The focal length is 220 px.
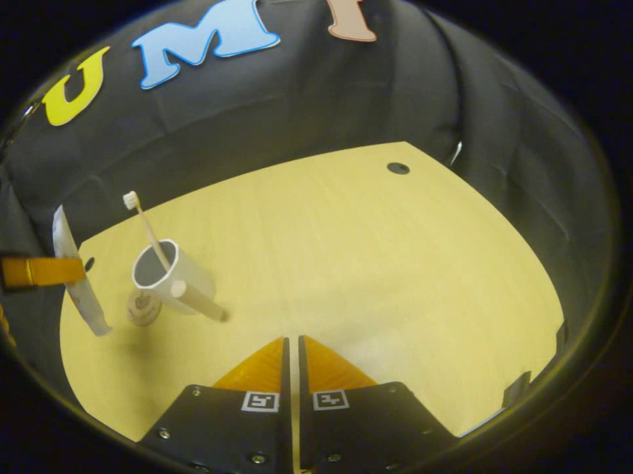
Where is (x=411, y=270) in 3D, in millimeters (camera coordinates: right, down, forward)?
(141, 54, 285)

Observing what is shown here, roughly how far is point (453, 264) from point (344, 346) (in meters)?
0.216

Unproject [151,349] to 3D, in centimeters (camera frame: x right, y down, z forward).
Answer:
(-25.4, 20.2, 20.8)

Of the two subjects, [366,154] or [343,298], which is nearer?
[343,298]

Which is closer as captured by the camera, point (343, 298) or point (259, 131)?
point (343, 298)

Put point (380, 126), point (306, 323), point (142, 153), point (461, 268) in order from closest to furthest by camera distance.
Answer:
point (306, 323) < point (461, 268) < point (142, 153) < point (380, 126)

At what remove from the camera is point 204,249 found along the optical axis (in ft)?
1.140

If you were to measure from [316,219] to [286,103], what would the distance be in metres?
0.350

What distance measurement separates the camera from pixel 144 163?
1.311 ft

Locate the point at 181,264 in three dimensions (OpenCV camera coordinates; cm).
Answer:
(-16.2, 3.7, 21.6)

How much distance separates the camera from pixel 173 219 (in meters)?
0.420

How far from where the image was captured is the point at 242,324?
0.814ft

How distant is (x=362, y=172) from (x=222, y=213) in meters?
0.335

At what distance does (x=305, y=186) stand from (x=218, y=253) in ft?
0.791

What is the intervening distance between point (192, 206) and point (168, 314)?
307 mm

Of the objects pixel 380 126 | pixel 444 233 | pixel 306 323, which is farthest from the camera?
pixel 380 126

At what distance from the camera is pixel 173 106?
1.056ft

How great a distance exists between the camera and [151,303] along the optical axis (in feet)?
0.863

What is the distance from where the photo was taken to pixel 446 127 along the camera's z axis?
20.59 inches

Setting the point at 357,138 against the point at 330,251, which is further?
the point at 357,138

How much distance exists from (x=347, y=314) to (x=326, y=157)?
1.490 ft

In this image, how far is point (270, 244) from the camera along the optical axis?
0.343 m

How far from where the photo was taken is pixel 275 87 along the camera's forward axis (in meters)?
0.379
